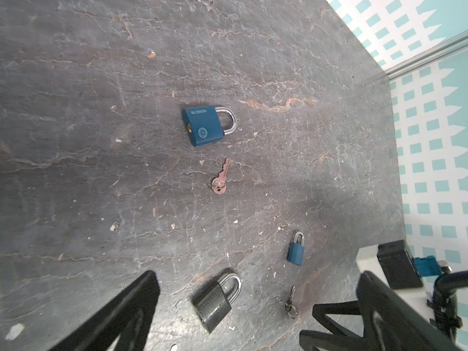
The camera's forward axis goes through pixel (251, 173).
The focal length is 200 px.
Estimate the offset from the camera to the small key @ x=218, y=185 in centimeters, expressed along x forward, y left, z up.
(22.6, 4.3, -1.6)
